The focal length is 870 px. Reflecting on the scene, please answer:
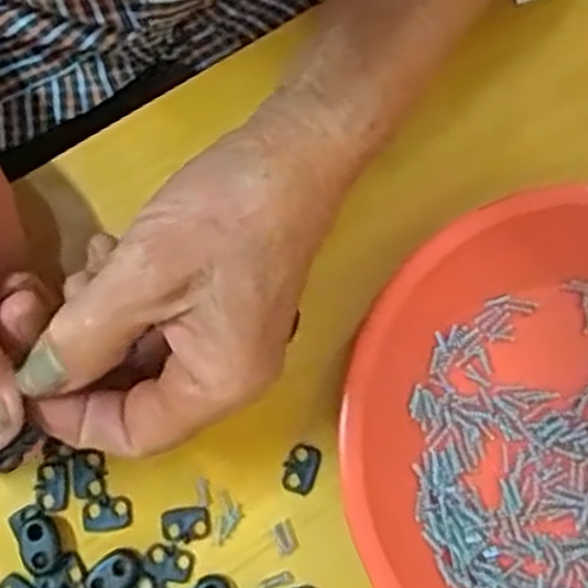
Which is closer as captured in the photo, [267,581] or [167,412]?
[167,412]

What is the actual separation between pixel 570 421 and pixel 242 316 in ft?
0.52

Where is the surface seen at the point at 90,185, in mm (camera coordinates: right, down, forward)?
(-86, -46, 364)

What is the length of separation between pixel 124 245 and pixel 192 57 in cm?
15.2

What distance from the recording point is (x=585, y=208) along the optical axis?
1.111 feet

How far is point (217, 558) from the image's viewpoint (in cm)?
34.7

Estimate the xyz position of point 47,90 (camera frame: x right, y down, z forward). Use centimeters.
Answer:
(-11.4, -9.5, 39.8)

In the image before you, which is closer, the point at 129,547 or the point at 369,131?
the point at 369,131

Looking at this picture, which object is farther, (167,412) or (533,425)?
(533,425)

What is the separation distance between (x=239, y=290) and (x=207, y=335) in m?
0.02

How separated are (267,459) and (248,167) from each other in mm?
136

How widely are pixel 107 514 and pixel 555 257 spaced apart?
204 mm

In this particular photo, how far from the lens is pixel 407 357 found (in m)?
0.34

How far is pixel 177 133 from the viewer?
0.36 metres

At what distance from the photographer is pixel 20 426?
0.906 ft

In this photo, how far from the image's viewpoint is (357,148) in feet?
0.92

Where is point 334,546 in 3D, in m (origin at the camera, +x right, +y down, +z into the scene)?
(0.016, 0.096, 0.348)

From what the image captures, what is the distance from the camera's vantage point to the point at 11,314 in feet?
0.97

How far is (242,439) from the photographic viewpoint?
1.160 feet

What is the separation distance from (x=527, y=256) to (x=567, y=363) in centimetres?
4.8

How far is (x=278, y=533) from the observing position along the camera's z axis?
1.143ft
